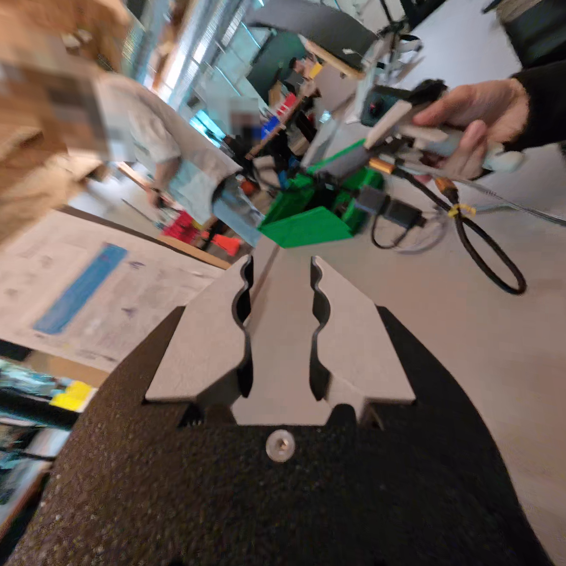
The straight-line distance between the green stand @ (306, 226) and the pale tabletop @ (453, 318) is 34.7 centimeters.
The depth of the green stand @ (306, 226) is 54.1 centimeters.
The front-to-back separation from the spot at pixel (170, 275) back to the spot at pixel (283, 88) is 409.8 centimeters.
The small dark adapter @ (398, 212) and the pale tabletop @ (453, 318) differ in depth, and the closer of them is the small dark adapter.
